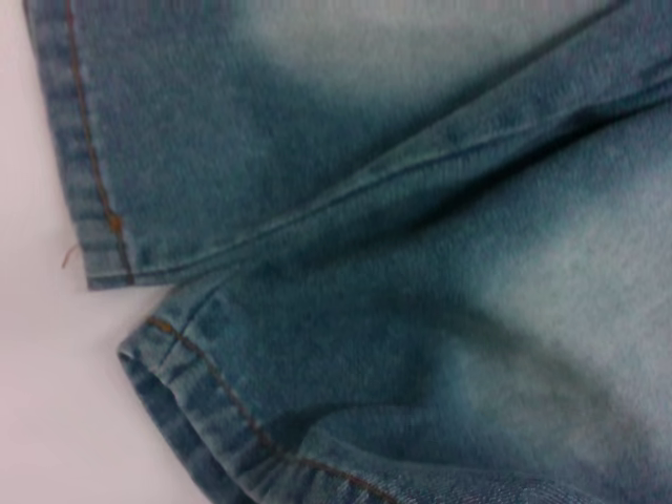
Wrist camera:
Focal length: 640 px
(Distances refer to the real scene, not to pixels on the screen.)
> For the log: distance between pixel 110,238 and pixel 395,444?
~12.5 cm.
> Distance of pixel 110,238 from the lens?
~23.2 cm.
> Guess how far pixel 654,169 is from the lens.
~22.8 cm.
